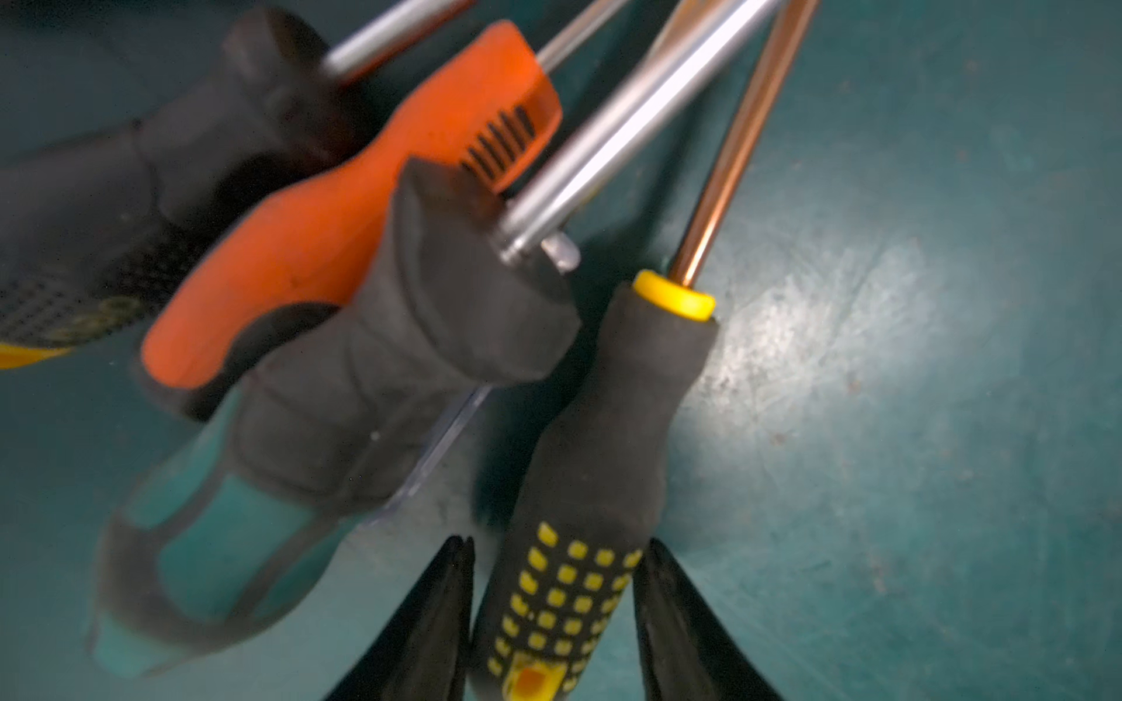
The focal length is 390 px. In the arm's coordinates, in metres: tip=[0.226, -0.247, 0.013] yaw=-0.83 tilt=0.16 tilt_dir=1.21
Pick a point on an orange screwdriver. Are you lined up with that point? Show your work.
Orange screwdriver: at (278, 276)
Spot straight below the gripper: (557, 564)
Gap right in the image: about -0.038 m
Gap up in the image: about 0.069 m
Image right, in the arm's axes = (cos(yaw), sin(yaw)) = (cos(-0.83), sin(-0.83)) = (0.675, -0.738)
Image up, in the arm's axes = (-sin(yaw), cos(yaw)) = (0.738, 0.675)
Move = gap right * image right + gap up * image up = -0.038 * (0.675, -0.738) + 0.069 * (0.738, 0.675) = (0.025, 0.075) m
Goal = tip + move = (0.226, -0.247) + (0.025, 0.075) = (0.251, -0.172) m
Distance to move = sqrt(0.025^2 + 0.075^2) = 0.079 m
Lined up (within 0.02 m)? 0.079 >= 0.02, so no
